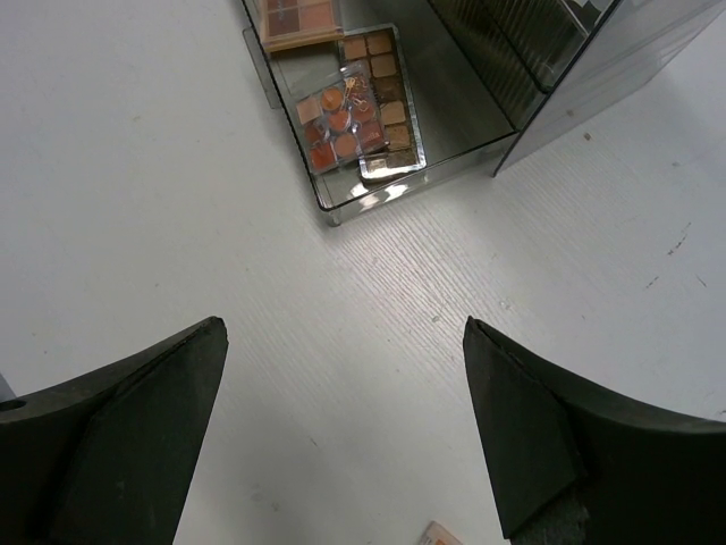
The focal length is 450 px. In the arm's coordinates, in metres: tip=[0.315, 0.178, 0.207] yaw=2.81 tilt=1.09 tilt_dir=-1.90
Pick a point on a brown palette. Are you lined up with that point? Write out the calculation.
Brown palette: pixel (293, 23)
Spot straight below the gripper: (355, 352)
Offset right in the picture ≈ -0.052 m
Offset up in the picture ≈ 0.262 m
Picture right, in the arm's axes = (cos(yaw), sin(yaw)) = (cos(2.81), sin(2.81)) = (-0.946, 0.326)
Picture up, in the arm's axes = (-sin(yaw), cos(yaw)) = (-0.326, -0.946)
Move = offset right × picture right + offset up × picture up = -0.052 × (-0.946, 0.326) + 0.262 × (-0.326, -0.946) = (-0.036, -0.265) m
New position = tip + move = (0.315, 0.178) + (-0.036, -0.265) = (0.279, -0.087) m
Distance to move = √((-0.036)² + (-0.265)²) = 0.267 m
Lined up (within 0.02 m)? 0.267 ≥ 0.02, so no
